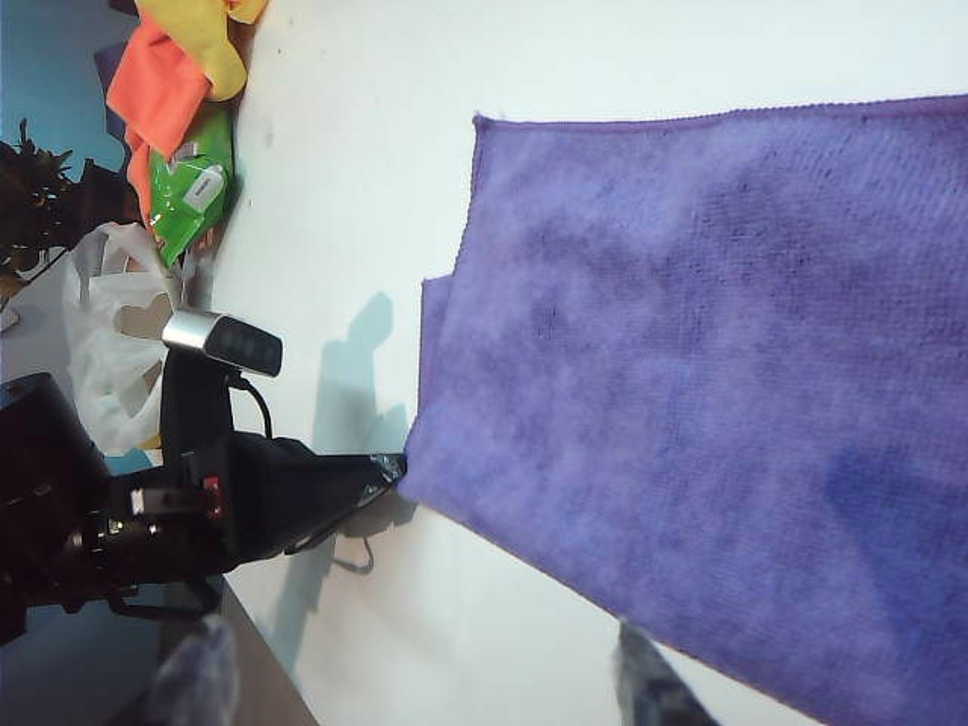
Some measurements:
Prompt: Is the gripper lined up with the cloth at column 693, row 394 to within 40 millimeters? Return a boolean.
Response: false

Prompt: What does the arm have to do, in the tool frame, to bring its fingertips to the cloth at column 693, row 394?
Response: right by 70 millimeters, down by 42 millimeters, forward by 121 millimeters

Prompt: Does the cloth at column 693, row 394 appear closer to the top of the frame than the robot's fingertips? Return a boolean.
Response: true

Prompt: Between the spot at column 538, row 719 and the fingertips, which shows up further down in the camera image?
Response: the spot at column 538, row 719

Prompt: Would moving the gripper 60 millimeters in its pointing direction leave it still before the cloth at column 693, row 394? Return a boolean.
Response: true

